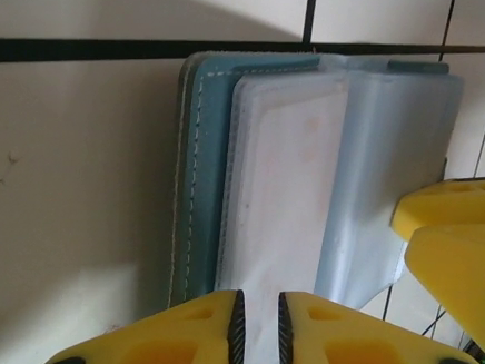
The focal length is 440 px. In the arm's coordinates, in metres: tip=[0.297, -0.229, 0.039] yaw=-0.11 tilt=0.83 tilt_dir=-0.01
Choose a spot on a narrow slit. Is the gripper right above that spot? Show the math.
Narrow slit: pixel (258, 327)
Where the gripper would land: (229, 289)
Offset right in the image ≈ 0.010 m
Offset up in the image ≈ -0.019 m
Image right, in the arm's axes = (cos(yaw), sin(yaw)) = (cos(-0.11), sin(-0.11)) = (0.994, -0.110)
Image up, in the arm's axes = (-sin(yaw), cos(yaw)) = (0.110, 0.994)
Move = offset right * image right + offset up * image up = 0.010 * (0.994, -0.110) + (-0.019) * (0.110, 0.994) = (0.008, -0.020) m
New position = tip + move = (0.297, -0.229) + (0.008, -0.020) = (0.305, -0.249) m
Distance to move = sqrt(0.008^2 + (-0.020)^2) = 0.022 m
Lined up (within 0.02 m)? 0.022 >= 0.02, so no
